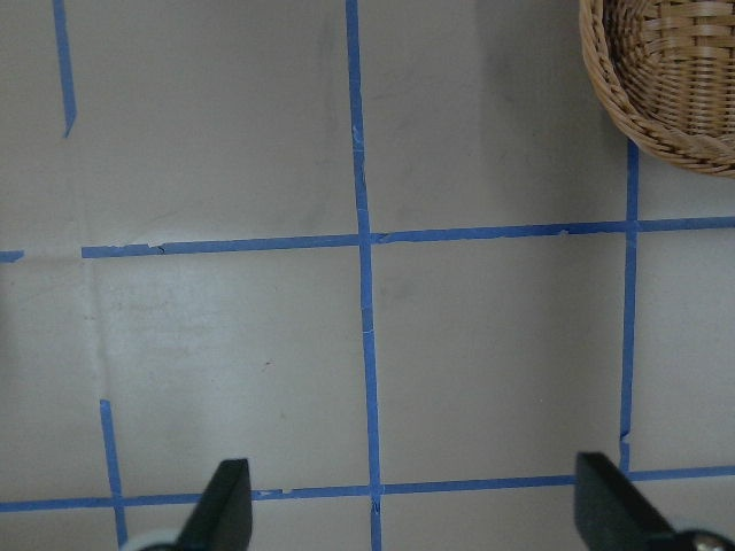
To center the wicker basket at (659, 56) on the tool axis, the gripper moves 22.7 centimeters to the right and 21.3 centimeters up.
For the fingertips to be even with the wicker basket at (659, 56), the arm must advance 29.7 centimeters.
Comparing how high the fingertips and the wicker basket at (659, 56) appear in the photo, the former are lower.
